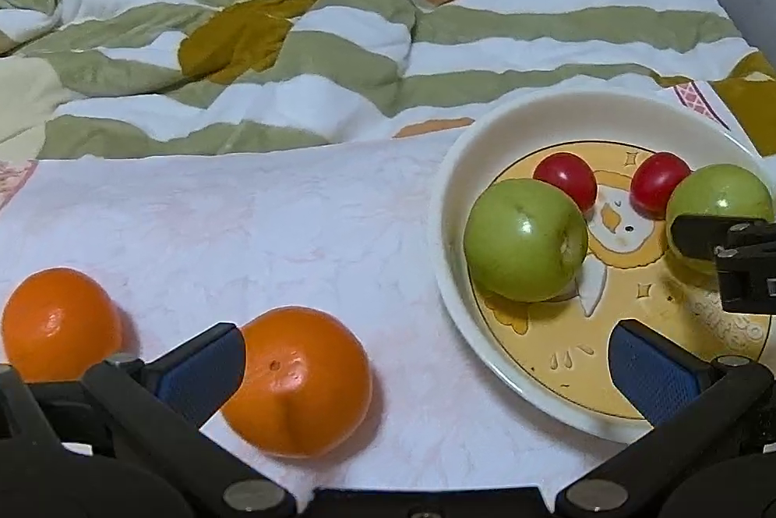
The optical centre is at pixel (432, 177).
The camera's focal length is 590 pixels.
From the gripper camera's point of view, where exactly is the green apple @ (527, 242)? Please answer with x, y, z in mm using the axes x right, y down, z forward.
[41, 19, 234]
